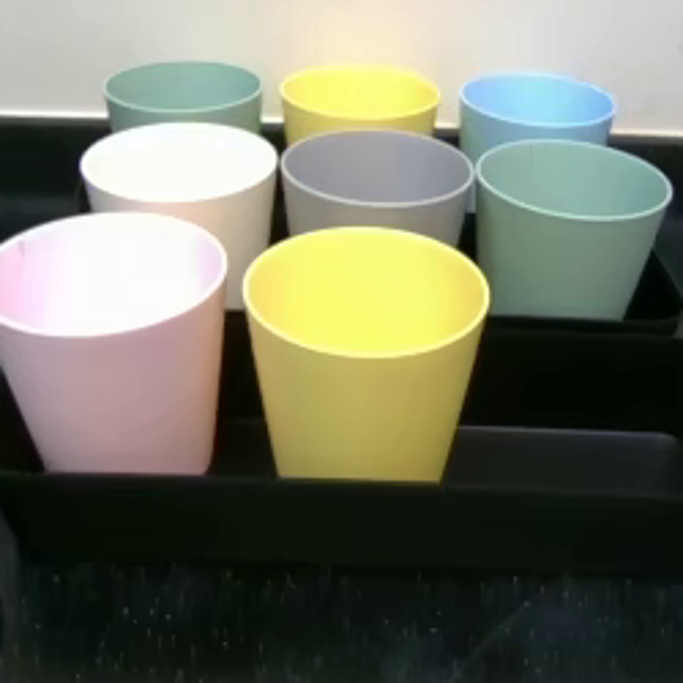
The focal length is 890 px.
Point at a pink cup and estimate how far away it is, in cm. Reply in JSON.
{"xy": [102, 345], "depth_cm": 24.8}
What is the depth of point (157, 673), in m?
0.26
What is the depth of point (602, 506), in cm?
26.7
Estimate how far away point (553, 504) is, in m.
0.27
